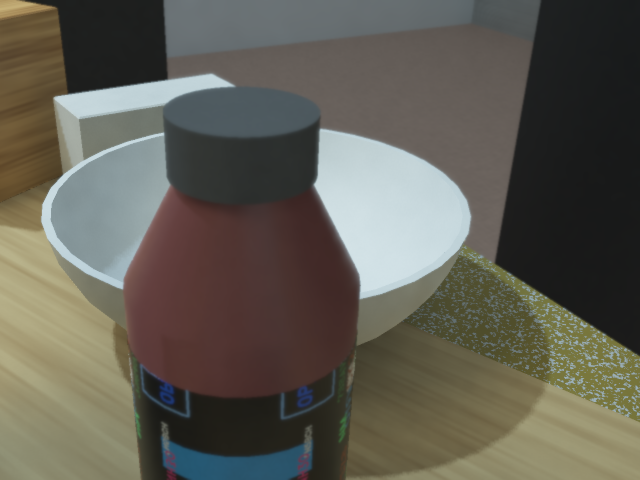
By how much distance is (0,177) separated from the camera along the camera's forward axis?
0.372m

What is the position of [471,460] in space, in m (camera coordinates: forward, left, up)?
(0.233, -0.047, -0.069)

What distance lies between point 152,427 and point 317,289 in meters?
0.048

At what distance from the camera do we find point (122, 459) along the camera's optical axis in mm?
227

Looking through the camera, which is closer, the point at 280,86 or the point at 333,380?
the point at 333,380

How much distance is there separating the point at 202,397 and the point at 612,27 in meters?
0.549

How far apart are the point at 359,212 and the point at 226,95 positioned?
0.624 ft

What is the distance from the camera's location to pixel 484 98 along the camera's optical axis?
271.3cm

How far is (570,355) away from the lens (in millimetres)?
284

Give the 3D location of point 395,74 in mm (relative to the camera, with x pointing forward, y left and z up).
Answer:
(2942, -296, 650)

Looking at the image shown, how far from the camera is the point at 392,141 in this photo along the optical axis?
2.285 m

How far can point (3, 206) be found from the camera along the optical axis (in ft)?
1.226

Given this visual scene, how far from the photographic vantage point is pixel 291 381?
146mm

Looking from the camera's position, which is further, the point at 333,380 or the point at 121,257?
the point at 121,257

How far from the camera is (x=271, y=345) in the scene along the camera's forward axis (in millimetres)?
140

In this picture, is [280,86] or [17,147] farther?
[280,86]

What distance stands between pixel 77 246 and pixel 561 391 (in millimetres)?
184
